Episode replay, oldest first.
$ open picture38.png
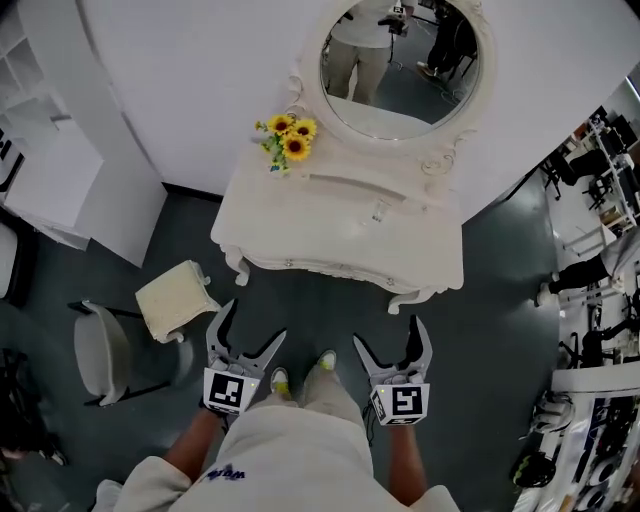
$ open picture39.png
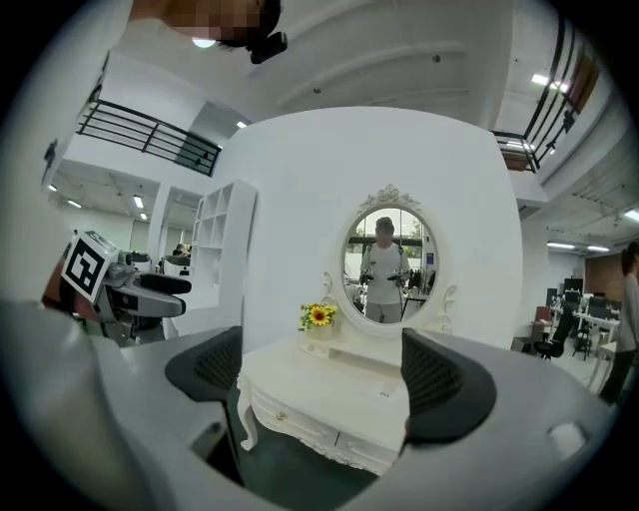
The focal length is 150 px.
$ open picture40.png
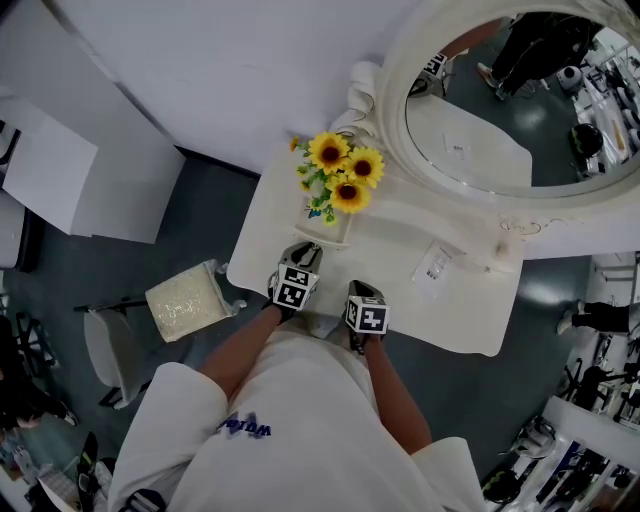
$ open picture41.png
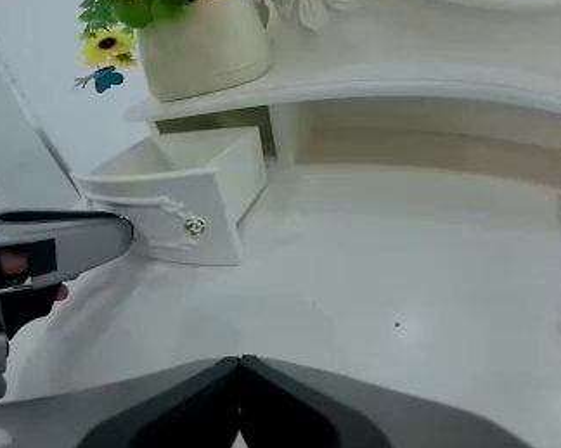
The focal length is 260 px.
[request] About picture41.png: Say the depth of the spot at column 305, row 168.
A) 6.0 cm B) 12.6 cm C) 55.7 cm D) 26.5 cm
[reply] D
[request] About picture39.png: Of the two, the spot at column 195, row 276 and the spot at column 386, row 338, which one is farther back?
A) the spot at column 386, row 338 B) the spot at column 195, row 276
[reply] B
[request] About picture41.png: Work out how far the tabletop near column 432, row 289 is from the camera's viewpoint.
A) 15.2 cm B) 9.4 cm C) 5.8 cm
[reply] A
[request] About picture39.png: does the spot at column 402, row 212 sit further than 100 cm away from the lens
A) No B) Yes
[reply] A
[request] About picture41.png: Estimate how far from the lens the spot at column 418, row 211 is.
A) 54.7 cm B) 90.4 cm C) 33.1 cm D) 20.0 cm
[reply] D
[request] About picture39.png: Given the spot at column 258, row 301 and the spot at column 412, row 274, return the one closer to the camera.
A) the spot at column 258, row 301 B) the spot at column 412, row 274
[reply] B
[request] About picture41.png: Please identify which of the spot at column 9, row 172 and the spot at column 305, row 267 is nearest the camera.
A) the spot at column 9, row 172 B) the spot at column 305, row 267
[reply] B
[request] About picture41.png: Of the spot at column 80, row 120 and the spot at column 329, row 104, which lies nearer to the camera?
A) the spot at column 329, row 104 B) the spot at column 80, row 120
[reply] A
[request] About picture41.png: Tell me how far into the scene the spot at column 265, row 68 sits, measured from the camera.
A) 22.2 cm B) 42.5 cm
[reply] A
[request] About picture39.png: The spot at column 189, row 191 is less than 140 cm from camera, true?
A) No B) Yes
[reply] A
